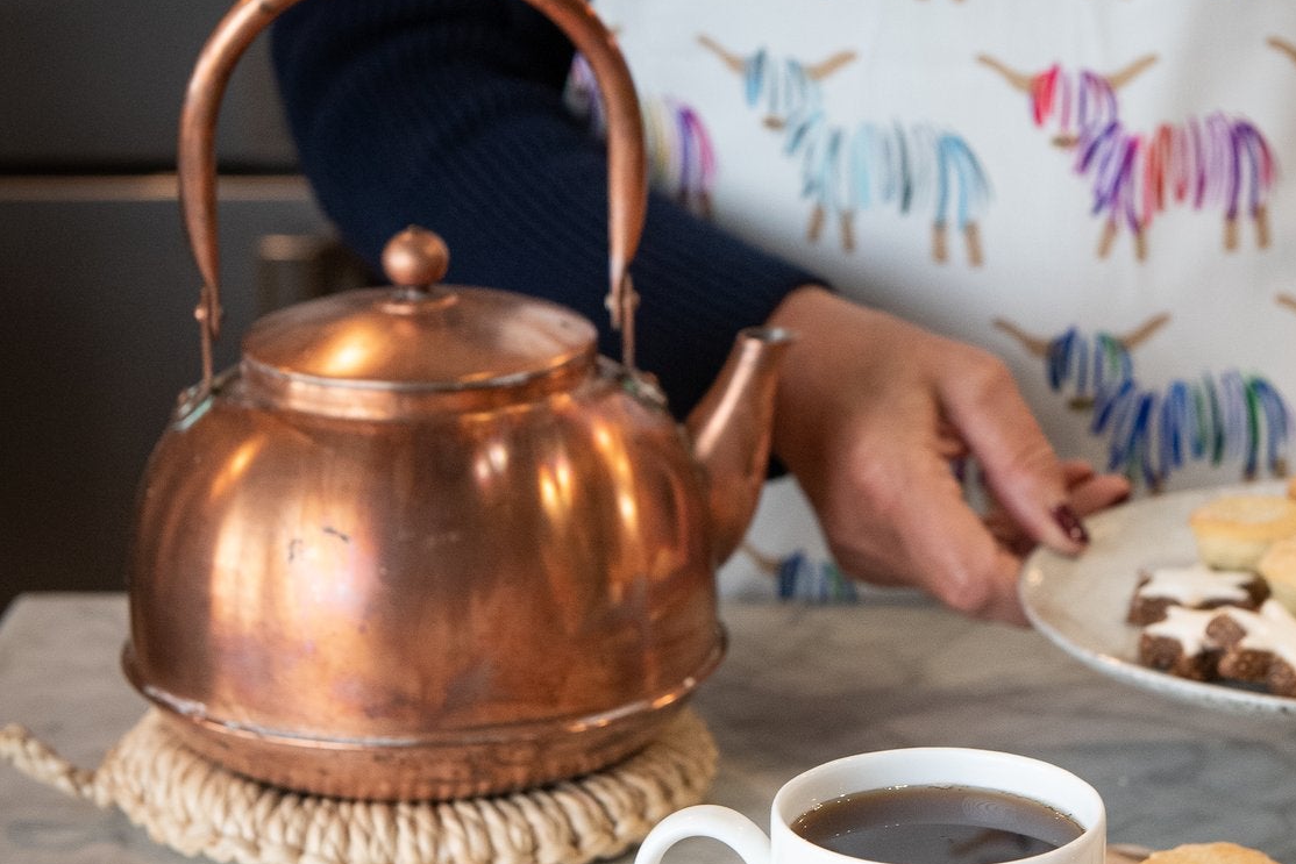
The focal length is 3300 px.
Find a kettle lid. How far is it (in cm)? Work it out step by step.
Pixel: (421, 330)
Edges: (243, 337), (592, 330)
Size in pixels = sqrt((592 - 243)^2 + (337 - 330)^2) = 349 px
True size ≈ 11.2 cm
Depth = focal length * true size / size in pixels = 3300 * 11.2 / 349 = 105.9 cm
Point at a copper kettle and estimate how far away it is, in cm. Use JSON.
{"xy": [436, 487], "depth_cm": 103.2}
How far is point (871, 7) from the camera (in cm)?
135.8
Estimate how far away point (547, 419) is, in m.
1.056
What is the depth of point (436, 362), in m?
1.042
